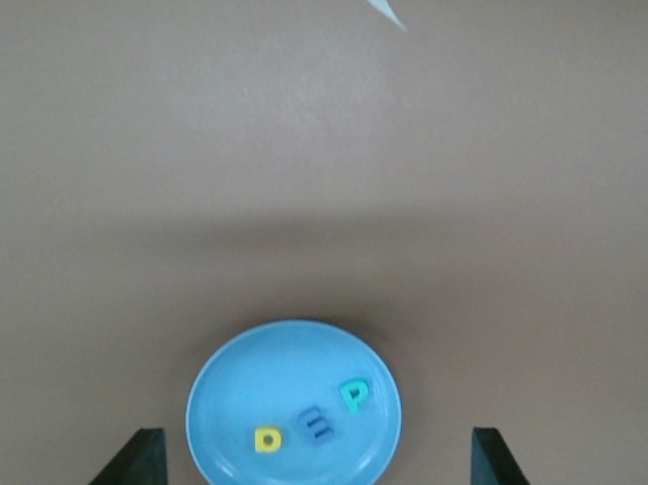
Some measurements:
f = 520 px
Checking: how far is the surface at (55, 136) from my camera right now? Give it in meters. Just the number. 0.450
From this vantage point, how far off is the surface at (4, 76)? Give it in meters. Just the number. 0.440
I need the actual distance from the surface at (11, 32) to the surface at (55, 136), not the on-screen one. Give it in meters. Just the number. 0.087
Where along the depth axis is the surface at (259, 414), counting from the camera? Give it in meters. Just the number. 0.498
